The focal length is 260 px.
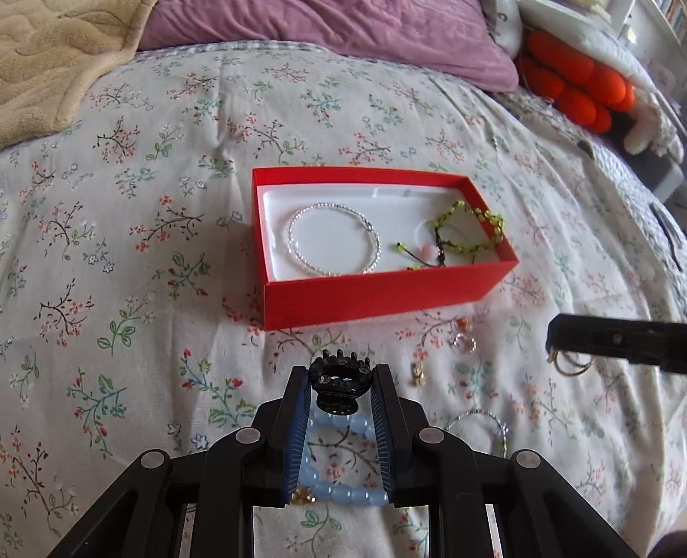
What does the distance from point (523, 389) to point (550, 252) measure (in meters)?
0.18

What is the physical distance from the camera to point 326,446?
166 mm

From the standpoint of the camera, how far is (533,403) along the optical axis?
0.661 ft

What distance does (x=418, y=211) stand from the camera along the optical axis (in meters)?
0.24

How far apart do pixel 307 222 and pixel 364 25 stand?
49.8 cm

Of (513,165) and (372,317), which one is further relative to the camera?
(513,165)

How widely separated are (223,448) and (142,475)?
0.02 m

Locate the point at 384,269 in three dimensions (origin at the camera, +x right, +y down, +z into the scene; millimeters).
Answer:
(26, -12, 204)

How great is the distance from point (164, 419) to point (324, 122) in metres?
0.32

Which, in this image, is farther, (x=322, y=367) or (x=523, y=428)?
(x=523, y=428)

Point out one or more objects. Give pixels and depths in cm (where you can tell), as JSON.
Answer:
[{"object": "blue bead bracelet", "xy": [344, 494]}, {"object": "open red box", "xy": [387, 296], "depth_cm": 19.6}, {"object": "silver bead bracelet", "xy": [334, 245]}, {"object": "green beaded bracelet", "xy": [470, 230]}]

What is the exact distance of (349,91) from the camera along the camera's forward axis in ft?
1.09

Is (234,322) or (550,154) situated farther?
(550,154)

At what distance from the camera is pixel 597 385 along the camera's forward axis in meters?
0.22

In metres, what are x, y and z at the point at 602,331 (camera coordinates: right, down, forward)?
(0.118, 0.020, 0.107)

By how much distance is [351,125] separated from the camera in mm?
319

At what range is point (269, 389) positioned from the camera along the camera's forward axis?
17.6 cm

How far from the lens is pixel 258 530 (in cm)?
12.8
